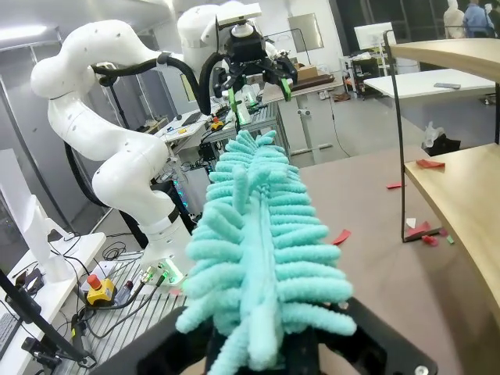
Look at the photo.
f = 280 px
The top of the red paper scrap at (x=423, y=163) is 17 cm above the table.
